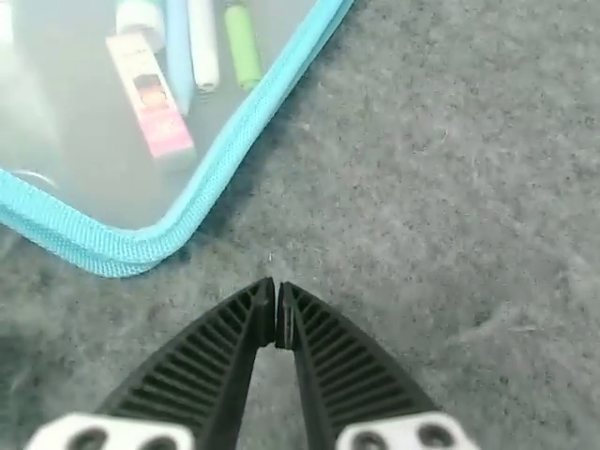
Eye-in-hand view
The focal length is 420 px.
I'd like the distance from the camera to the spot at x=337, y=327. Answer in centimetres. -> roughly 10.5 centimetres
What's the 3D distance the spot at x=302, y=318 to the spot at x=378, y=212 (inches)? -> roughly 3.6 inches
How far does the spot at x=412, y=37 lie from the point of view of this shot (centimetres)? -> roughly 23.5 centimetres
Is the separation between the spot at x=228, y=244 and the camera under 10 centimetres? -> no
